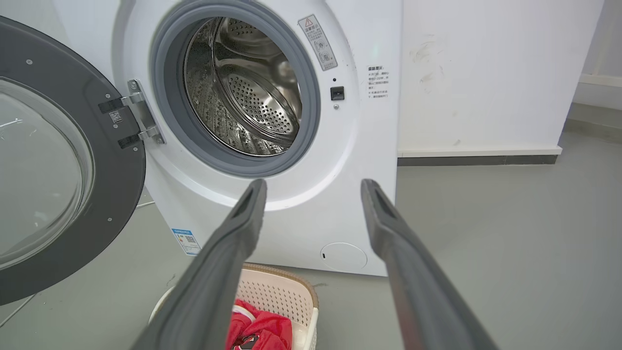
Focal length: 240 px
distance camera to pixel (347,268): 61 centimeters
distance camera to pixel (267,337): 46 centimeters
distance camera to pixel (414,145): 100 centimeters
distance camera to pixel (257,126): 85 centimeters
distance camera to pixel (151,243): 88 centimeters
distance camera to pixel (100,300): 69 centimeters
